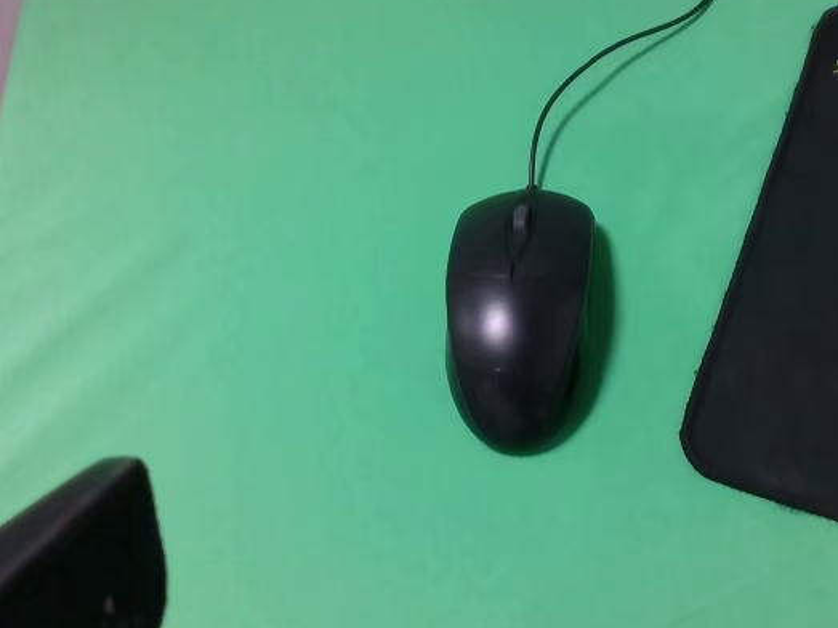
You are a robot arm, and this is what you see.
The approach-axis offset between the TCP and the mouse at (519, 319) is 0.221 meters.
